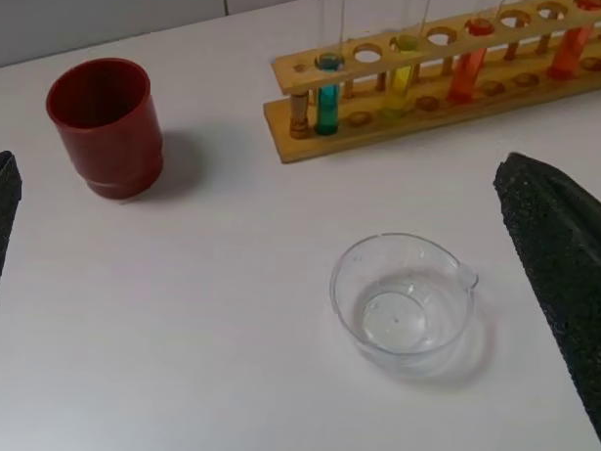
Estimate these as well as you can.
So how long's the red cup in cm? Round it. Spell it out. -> eleven centimetres
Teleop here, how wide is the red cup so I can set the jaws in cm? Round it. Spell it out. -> seven centimetres
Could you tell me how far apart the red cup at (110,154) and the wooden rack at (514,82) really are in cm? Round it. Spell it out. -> thirty-four centimetres
